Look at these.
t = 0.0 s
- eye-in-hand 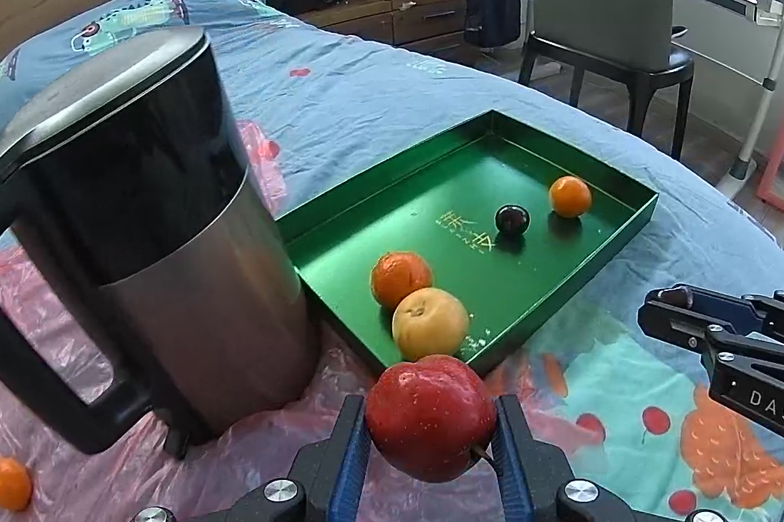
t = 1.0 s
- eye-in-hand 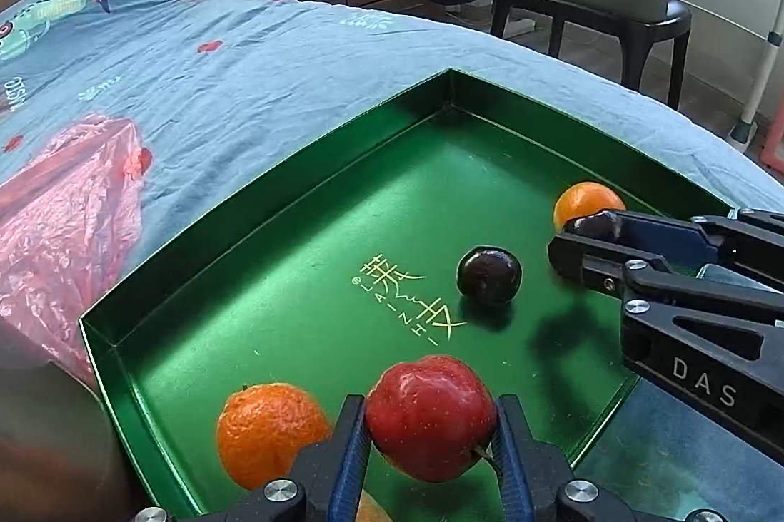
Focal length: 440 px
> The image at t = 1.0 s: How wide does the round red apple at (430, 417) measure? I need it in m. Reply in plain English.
Looks like 0.031 m.
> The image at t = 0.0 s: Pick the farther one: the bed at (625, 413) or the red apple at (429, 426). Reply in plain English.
The bed is farther.
